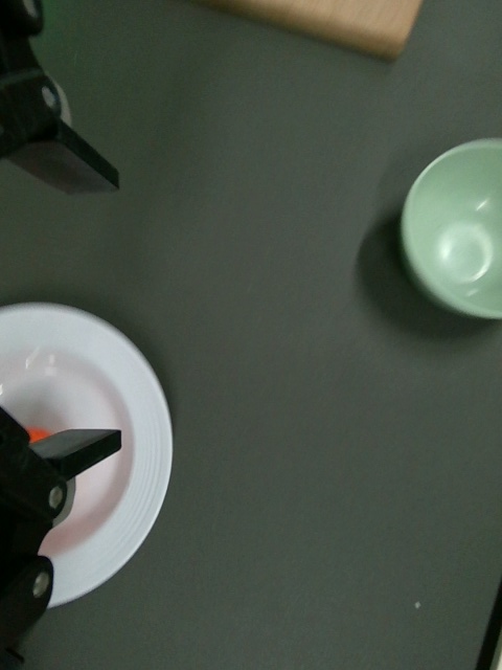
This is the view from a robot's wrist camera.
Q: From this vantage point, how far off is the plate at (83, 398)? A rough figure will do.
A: 0.33 metres
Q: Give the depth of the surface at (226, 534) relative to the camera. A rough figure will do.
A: 0.32 metres
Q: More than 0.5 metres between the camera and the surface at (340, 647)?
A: no
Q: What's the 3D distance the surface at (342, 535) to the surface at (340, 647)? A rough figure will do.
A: 0.08 metres
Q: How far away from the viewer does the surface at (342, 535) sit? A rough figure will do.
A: 0.32 metres
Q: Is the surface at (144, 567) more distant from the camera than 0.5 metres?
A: no
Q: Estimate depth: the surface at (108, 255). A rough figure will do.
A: 0.36 metres
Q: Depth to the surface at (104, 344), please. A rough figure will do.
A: 0.32 metres
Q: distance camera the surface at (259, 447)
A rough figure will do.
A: 0.33 metres
